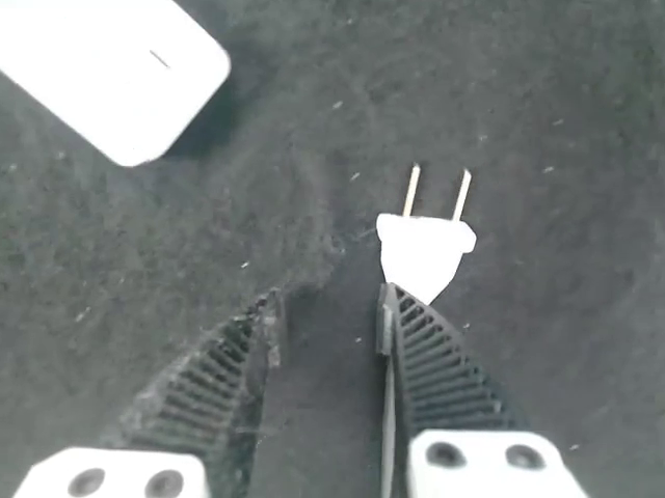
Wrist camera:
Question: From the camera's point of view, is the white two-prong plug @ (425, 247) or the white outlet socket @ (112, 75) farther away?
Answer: white two-prong plug

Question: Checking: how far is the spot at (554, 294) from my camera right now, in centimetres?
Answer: 13.7

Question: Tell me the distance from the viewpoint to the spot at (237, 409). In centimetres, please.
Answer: 9.0

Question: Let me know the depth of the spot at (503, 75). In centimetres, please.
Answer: 11.8

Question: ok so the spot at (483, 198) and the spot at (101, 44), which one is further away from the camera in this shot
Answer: spot at (483, 198)

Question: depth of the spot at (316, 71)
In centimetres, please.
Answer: 11.1

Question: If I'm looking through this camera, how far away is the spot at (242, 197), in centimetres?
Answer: 11.7

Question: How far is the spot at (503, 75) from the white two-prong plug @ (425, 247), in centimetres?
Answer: 4.7

